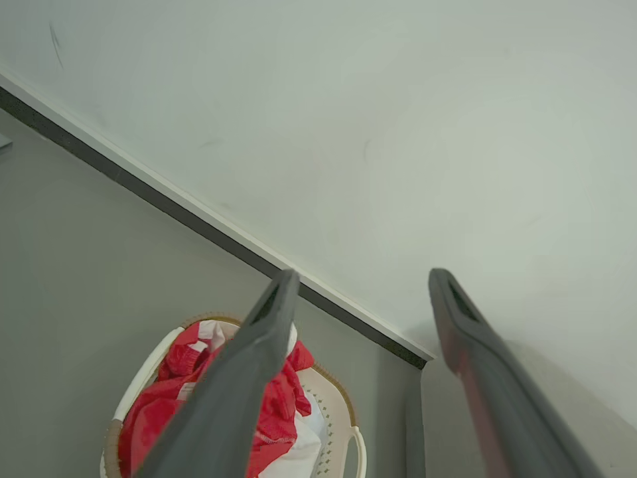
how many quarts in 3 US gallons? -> There are 12 quarts in 3 US gallons.
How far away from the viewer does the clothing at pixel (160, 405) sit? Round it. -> The camera is 38cm from the clothing at pixel (160, 405).
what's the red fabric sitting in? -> A light-colored basket
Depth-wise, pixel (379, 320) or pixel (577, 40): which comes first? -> Looks like pixel (577, 40).
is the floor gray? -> Yes, the floor is gray.
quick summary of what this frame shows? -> Two gripper fingers point toward a light-colored basket holding red and white fabric, on a gray floor near a white wall.
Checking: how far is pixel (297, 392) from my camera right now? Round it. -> About 49cm.
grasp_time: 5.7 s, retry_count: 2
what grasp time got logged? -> The logged grasp time is 5.7 s.
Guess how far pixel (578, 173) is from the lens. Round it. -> Pixel (578, 173) sits about 51cm away.
